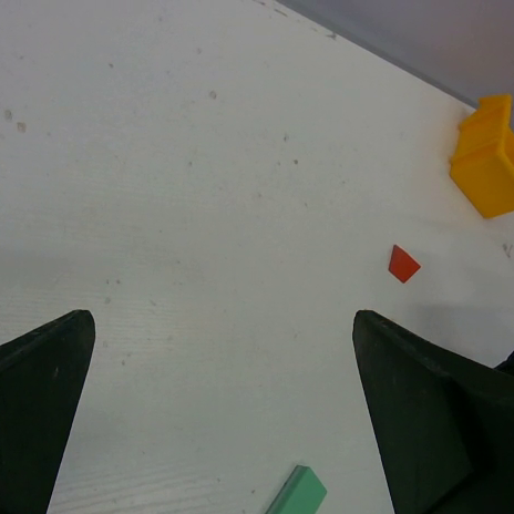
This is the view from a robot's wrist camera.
Trimming the picture strip by strip from its bottom, does the green block at column 291, row 512 survive longer than the red block at column 402, row 266?
no
Stitching this image onto the left end of a panorama, would the red block at column 402, row 266 sit nearer the stitch line than the far edge?
yes
If I flick the red block at column 402, row 266 sideways toward whichever left-or-right border of the image is farthest, does it go left or right?
left
If this scene were split into depth-ordered layers for compositing, would the layer for the red block at column 402, row 266 sit above the layer for the green block at column 291, row 512?
no
